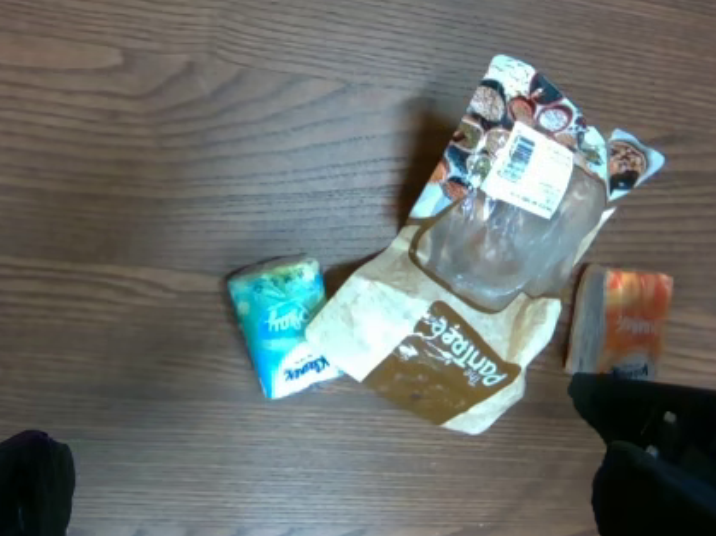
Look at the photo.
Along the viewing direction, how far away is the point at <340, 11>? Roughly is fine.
Maybe 13 inches.
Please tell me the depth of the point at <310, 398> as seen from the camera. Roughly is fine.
The point at <310, 398> sits about 14 inches away.
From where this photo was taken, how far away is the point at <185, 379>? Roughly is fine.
Around 13 inches.
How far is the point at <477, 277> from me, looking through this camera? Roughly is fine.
About 13 inches from the camera.
